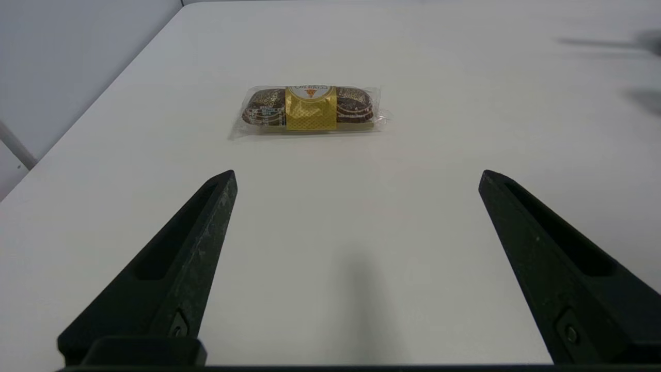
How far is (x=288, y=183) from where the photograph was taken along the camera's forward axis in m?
0.25

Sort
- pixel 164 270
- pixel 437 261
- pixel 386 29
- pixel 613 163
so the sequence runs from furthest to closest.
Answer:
pixel 386 29 > pixel 613 163 > pixel 437 261 > pixel 164 270

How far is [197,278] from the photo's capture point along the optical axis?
8.6 cm

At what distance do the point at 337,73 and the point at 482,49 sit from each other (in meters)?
0.19

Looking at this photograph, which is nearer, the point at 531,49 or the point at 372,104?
the point at 372,104

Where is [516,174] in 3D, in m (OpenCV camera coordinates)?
(0.142, -0.010, 0.251)

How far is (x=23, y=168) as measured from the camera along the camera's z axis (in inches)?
10.33

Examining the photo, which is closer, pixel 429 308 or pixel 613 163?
pixel 429 308

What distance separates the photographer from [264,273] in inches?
7.74

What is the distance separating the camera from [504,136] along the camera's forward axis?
0.28m

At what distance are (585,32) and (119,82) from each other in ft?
1.92

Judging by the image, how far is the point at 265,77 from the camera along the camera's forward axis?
367 millimetres

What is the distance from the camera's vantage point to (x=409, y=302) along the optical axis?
18.2 centimetres

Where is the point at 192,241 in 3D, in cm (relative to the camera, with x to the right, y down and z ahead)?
(-3.6, 1.4, 8.6)

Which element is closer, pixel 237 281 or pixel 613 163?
pixel 237 281

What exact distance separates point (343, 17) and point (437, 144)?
31.3 cm

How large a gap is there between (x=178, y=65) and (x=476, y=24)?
1.321 ft

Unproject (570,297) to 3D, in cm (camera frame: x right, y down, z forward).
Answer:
(5.6, 2.5, 7.7)

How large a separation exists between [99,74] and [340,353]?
37.2cm

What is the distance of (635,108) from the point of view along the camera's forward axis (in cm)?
31.0

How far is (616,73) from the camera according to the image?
0.36m

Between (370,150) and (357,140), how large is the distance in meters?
0.02

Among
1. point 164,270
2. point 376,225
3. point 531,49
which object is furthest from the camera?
point 531,49
